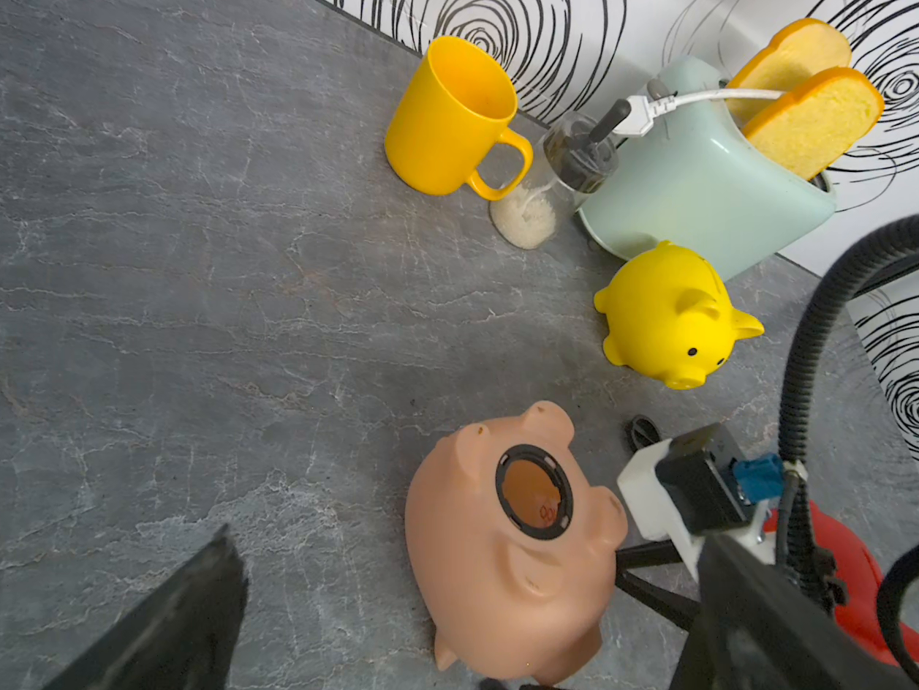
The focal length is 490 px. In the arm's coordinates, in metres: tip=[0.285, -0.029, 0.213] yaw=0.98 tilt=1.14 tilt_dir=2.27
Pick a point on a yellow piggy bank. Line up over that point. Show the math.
Yellow piggy bank: pixel (665, 306)
Going straight down, the gripper lands at: (257, 602)
Gap right in the picture ≈ 0.263 m
Gap up in the picture ≈ 0.195 m
Picture right, in the arm's axes = (cos(yaw), sin(yaw)) = (cos(0.98), sin(0.98)) = (0.557, 0.830)
Picture up, in the arm's axes = (-sin(yaw), cos(yaw)) = (-0.830, 0.557)
Move = gap right × picture right + gap up × picture up = 0.263 × (0.557, 0.830) + 0.195 × (-0.830, 0.557) = (-0.015, 0.327) m
Goal = tip + move = (0.285, -0.029) + (-0.015, 0.327) = (0.270, 0.298) m
Length of the move = √((-0.015)² + 0.327²) = 0.327 m
Lined up to begin with (within 0.02 m)? 0.327 ≥ 0.02, so no
